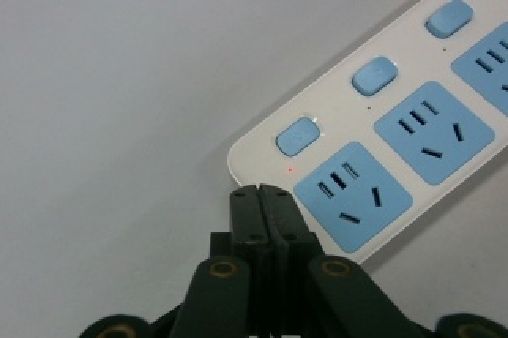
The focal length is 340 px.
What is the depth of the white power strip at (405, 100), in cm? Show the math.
Physical size: about 7.1 cm
Edges: (361, 45), (466, 177)
Apparent size = sqrt((466 - 361)^2 + (177 - 45)^2) = 169 px
Distance from the camera = focal length * physical size / apparent size = 340 * 7.1 / 169 = 14.3 cm
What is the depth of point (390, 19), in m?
0.186
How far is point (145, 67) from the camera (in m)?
0.199
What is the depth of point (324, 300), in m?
0.063
